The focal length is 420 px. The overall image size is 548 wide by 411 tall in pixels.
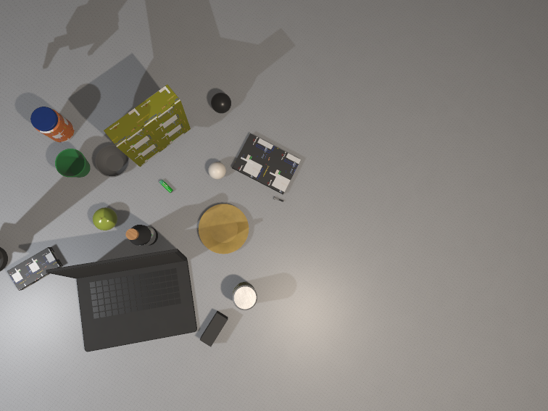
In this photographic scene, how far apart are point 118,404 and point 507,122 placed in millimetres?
1612

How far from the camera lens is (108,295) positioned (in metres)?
1.31

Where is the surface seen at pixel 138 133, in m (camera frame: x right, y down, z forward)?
(-0.356, -0.190, 1.113)

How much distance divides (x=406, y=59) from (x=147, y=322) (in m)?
1.25

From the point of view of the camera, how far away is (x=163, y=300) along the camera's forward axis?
1323 mm

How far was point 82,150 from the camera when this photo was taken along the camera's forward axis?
1.35 m

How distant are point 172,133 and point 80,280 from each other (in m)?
0.53

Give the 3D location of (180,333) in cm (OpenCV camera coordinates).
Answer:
(-29.2, 39.9, 131.9)

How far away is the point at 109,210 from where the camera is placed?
1.29 meters

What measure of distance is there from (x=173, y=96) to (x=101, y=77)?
1.374ft

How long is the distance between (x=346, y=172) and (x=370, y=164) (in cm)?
9.1

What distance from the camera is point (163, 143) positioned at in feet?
4.33

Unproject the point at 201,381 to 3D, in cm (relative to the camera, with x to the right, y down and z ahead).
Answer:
(-22.7, 55.0, 132.3)

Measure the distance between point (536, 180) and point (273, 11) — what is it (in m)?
1.11

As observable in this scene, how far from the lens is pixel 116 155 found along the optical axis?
1357 mm

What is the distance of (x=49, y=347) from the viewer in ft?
4.23

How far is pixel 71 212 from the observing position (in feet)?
4.37

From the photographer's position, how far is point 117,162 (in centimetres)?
135.6
